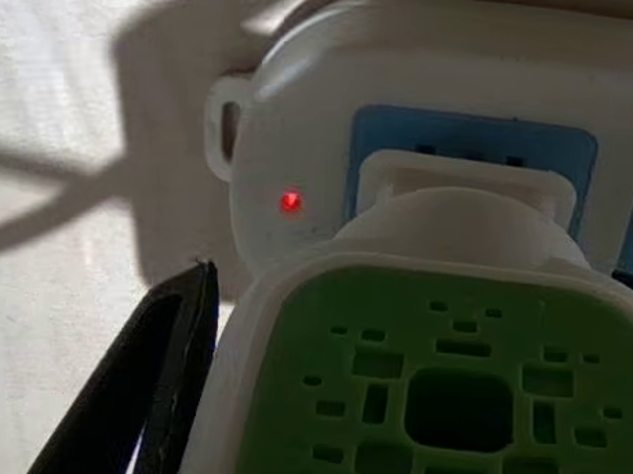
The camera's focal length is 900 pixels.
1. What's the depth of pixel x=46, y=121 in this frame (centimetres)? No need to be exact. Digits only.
18
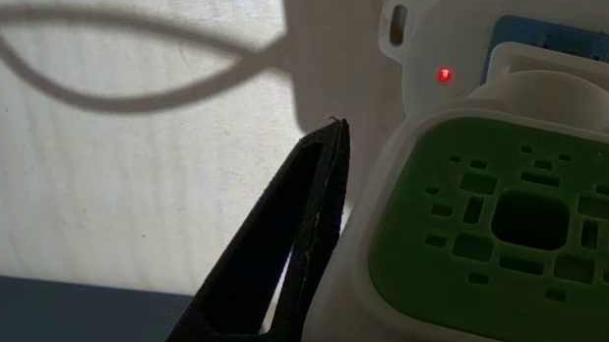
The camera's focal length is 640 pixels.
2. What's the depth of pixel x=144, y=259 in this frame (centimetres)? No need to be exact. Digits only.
27
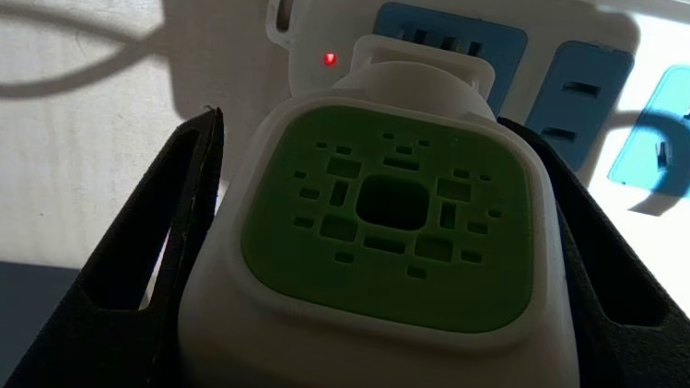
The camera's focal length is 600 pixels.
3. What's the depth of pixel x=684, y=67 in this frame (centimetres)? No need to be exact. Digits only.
15
